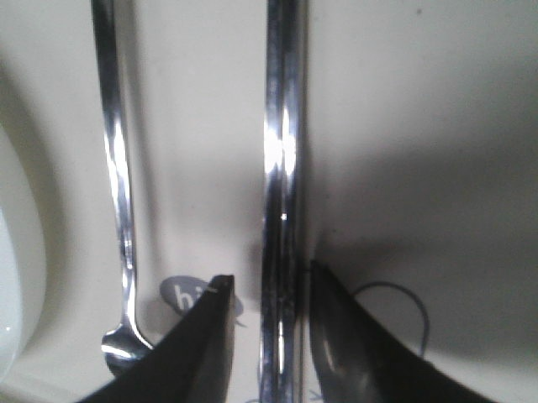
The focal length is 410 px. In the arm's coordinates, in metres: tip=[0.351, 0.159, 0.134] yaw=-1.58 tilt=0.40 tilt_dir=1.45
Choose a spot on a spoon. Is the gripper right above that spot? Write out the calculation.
Spoon: at (123, 346)
Where the gripper would land: (290, 286)
Gap right in the image ≈ -0.057 m
Gap up in the image ≈ -0.028 m
Image right, in the arm's axes = (cos(yaw), sin(yaw)) = (cos(-1.58), sin(-1.58)) = (-0.009, -1.000)
Image up, in the arm's axes = (-sin(yaw), cos(yaw)) = (1.000, -0.009)
Move = gap right · image right + gap up · image up = -0.057 · (-0.009, -1.000) + (-0.028) · (1.000, -0.009) = (-0.027, 0.057) m
Target = tip + move = (0.351, 0.159) + (-0.027, 0.057) = (0.324, 0.216) m
Distance to move = √((-0.027)² + 0.057²) = 0.063 m
Lined up (within 0.02 m)? 0.063 ≥ 0.02, so no
